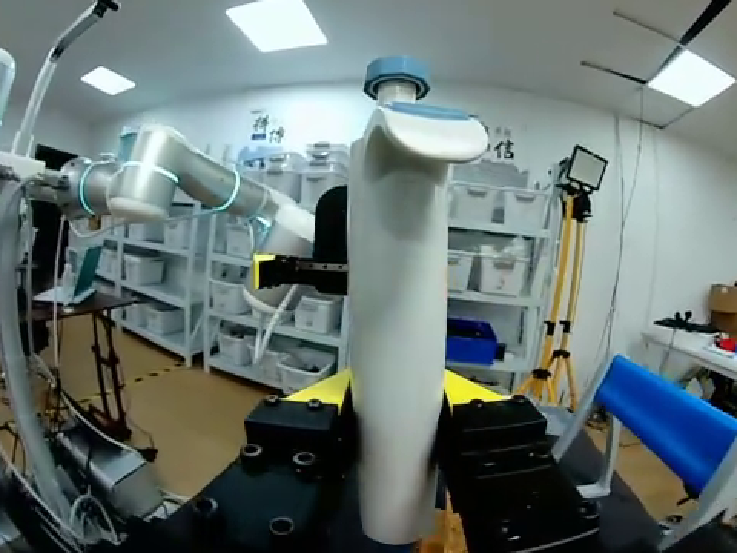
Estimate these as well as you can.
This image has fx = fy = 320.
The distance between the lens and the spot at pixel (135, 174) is 0.46 m.
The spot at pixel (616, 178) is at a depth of 2.03 m.
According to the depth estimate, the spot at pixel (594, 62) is 1.46 m from the camera.
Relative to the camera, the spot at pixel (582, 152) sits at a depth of 1.36 m.
